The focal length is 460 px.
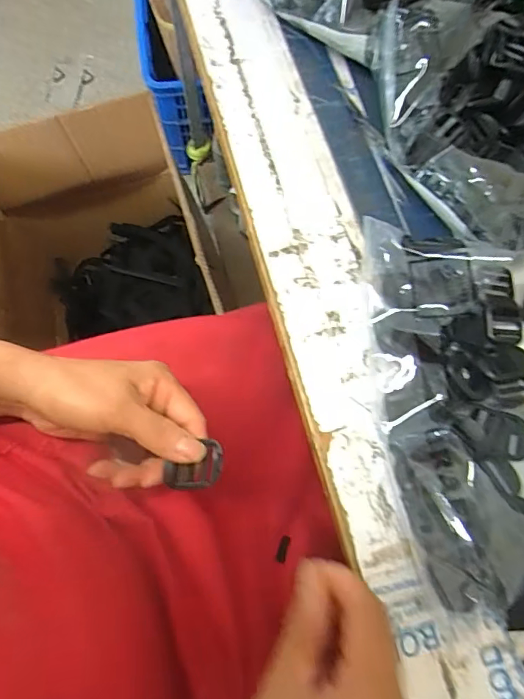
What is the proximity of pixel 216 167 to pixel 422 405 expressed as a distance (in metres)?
0.93

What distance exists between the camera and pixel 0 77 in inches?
53.26

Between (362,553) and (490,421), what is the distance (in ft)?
0.41

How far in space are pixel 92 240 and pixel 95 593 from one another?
2.984ft

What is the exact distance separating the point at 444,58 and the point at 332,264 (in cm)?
20.4

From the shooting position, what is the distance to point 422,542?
298 mm

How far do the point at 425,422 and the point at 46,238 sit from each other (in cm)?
90.3

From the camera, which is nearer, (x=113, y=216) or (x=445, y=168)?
(x=445, y=168)

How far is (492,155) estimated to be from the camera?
362 mm

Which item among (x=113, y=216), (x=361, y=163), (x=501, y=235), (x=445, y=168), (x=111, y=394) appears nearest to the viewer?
(x=111, y=394)

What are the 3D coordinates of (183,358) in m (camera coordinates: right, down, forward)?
(-0.068, 0.008, 0.408)

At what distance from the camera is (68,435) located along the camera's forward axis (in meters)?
0.32

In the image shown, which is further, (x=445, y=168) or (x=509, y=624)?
(x=445, y=168)

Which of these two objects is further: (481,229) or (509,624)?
(481,229)

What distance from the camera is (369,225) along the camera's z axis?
0.34 meters

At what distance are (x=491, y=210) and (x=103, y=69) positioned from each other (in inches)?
56.48

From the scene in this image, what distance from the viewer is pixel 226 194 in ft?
3.39

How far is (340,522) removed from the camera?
0.32 metres

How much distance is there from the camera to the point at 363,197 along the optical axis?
1.324 ft

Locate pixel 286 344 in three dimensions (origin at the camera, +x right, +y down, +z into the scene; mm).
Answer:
(19, -5, 364)

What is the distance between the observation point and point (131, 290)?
1059 millimetres

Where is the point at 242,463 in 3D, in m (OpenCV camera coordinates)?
(-0.018, 0.104, 0.431)

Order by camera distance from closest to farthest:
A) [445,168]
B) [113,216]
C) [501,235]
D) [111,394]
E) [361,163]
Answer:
[111,394], [501,235], [445,168], [361,163], [113,216]
